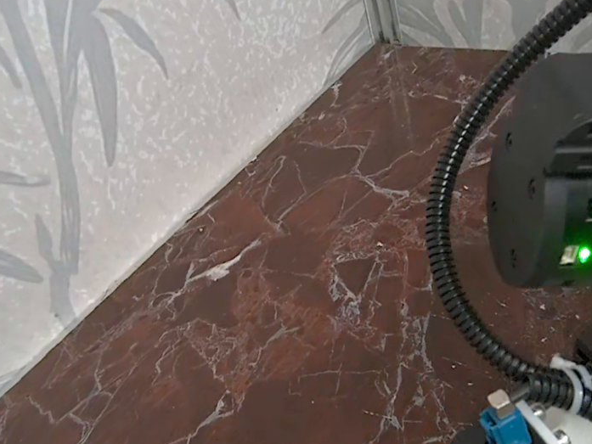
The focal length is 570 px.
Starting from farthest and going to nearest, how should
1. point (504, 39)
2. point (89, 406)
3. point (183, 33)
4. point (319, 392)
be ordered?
point (504, 39) → point (183, 33) → point (89, 406) → point (319, 392)

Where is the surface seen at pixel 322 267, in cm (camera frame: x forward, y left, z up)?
(53.5, -2.5, -4.2)

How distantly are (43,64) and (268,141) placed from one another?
0.28m

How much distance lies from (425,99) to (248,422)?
43.1cm

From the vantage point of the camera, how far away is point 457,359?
415 millimetres

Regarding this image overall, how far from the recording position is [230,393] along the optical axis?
0.46 metres

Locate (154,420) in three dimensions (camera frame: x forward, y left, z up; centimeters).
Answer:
(46.3, 11.7, -15.5)

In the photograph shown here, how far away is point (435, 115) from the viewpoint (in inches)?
26.35

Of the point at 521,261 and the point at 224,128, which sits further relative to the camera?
the point at 224,128

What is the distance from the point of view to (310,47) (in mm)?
822

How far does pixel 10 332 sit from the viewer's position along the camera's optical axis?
58.2cm

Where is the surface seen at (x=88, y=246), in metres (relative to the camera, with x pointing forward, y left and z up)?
(0.630, 0.227, -0.028)

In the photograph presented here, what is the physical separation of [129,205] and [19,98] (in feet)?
0.51

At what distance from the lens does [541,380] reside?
198 mm

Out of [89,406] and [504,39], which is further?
[504,39]

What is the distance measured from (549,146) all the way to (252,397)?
33.5 centimetres

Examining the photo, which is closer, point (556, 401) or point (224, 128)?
point (556, 401)

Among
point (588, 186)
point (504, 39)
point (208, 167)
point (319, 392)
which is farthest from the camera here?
point (504, 39)

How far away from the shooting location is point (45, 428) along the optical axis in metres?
0.49

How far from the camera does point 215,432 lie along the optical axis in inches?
17.11

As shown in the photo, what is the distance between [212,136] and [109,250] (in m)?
0.19

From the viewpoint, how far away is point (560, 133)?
171mm

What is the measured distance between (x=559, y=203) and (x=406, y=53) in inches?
26.30
